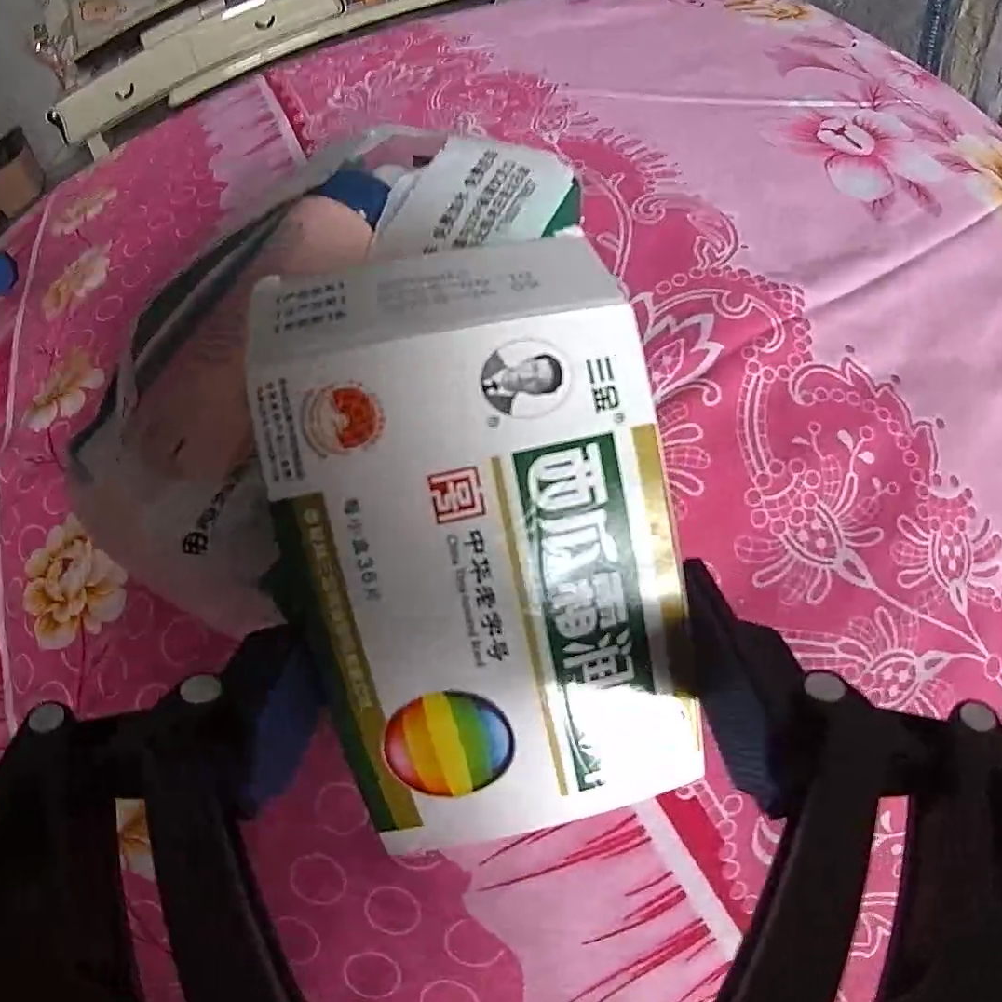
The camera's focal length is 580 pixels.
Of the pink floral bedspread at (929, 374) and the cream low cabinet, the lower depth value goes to the pink floral bedspread.
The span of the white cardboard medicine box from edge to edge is 6 cm.
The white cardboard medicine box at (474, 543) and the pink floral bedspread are 16 cm apart.
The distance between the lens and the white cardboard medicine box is 9 cm.
